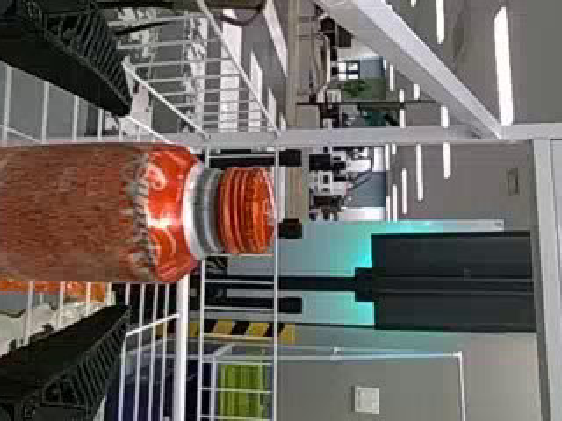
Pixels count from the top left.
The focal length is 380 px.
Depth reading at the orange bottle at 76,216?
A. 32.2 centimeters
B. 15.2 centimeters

B.

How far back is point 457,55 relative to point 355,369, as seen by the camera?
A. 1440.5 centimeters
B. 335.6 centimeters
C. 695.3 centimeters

B.

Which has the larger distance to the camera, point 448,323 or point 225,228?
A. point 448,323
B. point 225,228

A.

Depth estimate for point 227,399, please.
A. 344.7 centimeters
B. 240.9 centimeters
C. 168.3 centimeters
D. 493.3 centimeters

C.

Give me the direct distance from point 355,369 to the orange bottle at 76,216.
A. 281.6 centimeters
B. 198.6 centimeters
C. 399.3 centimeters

B.

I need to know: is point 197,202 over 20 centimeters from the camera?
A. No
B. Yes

A.

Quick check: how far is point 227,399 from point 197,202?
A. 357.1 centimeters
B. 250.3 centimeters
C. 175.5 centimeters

C.

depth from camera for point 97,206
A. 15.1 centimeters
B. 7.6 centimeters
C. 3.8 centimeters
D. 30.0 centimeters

A.

